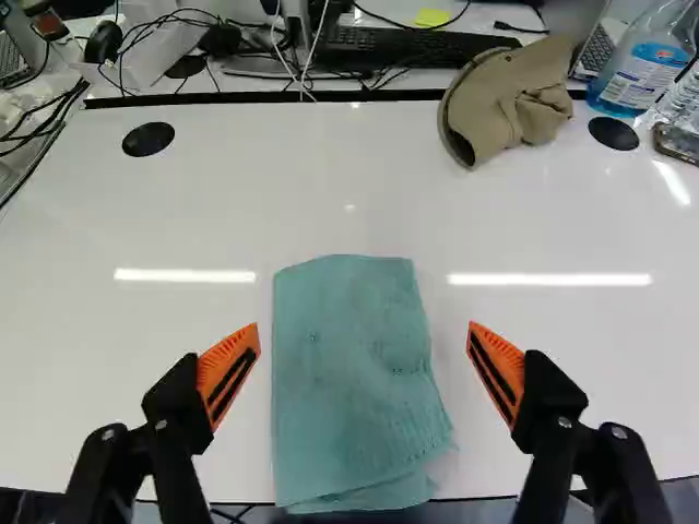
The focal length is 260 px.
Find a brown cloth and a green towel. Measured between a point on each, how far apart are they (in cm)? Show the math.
Brown cloth: at (508, 98), depth ≈ 43.3 cm
Green towel: at (360, 420), depth ≈ 23.4 cm
Difference in the image plane ≈ 49.2 cm
Depth difference = 43.3 - 23.4 = 19.9 cm
Straight-line distance = √(difference in the image plane² + depth difference²) = √(49.2² + 19.9²) = 53.1 cm
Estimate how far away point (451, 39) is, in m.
0.53
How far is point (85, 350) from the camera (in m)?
0.29
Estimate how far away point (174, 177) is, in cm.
41.3
